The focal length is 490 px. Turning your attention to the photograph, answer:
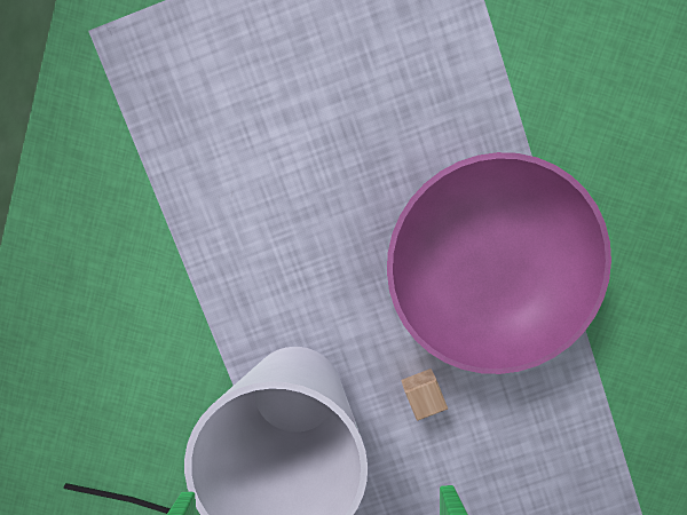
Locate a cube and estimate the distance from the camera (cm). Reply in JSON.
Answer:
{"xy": [424, 394], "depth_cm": 27.5}

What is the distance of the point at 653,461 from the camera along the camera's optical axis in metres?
0.300

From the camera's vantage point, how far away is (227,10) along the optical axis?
0.268m

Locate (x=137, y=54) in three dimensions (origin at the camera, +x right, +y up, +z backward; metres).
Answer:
(-0.113, 0.112, -0.271)

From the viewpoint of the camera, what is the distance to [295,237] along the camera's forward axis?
0.930ft

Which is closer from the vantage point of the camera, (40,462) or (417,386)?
(417,386)

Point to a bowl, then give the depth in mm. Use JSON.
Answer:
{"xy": [498, 263], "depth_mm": 281}

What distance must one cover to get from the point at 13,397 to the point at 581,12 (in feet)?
1.300

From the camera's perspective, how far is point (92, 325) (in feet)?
0.953

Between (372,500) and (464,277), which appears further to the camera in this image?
(372,500)

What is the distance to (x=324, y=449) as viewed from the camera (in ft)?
0.878

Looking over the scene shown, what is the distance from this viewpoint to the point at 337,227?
0.283 meters

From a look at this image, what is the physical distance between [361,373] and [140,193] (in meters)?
0.166

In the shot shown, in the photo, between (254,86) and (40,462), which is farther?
(40,462)

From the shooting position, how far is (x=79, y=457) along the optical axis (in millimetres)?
301

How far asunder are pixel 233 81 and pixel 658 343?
290 millimetres

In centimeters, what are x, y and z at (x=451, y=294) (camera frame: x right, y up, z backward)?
(6.2, -2.1, -28.3)

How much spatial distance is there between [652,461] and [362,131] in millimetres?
266

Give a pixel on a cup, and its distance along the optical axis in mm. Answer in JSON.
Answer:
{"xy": [278, 452], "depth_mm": 274}

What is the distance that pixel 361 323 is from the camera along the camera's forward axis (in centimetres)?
28.9
